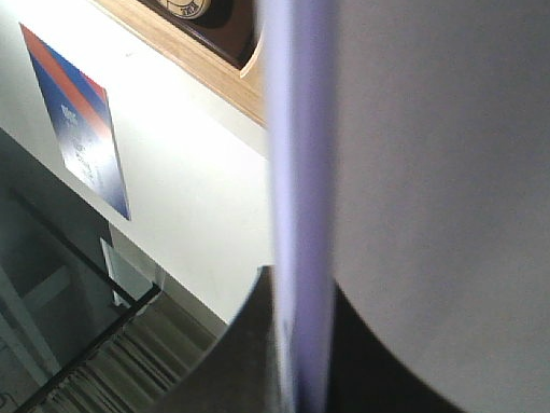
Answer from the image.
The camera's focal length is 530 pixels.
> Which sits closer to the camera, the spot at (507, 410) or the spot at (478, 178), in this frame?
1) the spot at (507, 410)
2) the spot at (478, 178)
2
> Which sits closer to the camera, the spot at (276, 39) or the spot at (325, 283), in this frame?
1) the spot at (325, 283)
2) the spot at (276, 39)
2
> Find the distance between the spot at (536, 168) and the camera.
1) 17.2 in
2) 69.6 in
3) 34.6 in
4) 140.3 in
1
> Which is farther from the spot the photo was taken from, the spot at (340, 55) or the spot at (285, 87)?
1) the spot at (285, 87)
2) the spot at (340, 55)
2
